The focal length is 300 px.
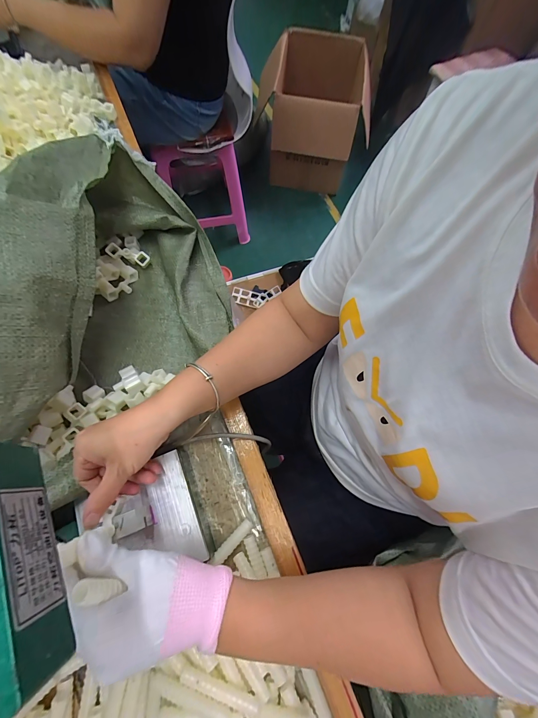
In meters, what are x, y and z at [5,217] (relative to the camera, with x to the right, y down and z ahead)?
(-0.249, -0.134, 0.283)

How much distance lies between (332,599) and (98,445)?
249 mm

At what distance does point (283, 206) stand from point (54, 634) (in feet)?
5.250

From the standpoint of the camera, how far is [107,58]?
2.212 feet

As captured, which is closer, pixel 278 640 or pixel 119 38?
pixel 278 640

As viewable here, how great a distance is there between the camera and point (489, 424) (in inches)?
7.87

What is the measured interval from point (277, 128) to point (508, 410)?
144.6 centimetres

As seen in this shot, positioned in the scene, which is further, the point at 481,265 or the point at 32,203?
the point at 32,203

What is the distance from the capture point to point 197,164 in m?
1.354

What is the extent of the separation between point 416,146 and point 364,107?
54.31 inches

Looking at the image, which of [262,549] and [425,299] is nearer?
[425,299]

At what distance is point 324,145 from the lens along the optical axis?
131.2 cm

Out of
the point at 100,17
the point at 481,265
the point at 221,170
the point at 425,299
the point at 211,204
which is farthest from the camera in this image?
the point at 211,204

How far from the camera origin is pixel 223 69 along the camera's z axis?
0.884 meters

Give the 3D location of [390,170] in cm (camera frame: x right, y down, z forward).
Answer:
(9.2, -14.3, 22.7)

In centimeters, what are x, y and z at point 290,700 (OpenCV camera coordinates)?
(2.1, 33.4, 29.3)

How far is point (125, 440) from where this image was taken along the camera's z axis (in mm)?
282

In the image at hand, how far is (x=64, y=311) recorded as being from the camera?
323 millimetres

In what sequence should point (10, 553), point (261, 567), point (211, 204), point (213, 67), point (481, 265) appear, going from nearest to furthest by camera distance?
point (10, 553) < point (481, 265) < point (261, 567) < point (213, 67) < point (211, 204)

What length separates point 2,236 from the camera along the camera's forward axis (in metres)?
0.278

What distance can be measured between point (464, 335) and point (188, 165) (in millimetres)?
1492

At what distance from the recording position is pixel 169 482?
0.342m

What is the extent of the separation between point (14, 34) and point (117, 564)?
1150 millimetres
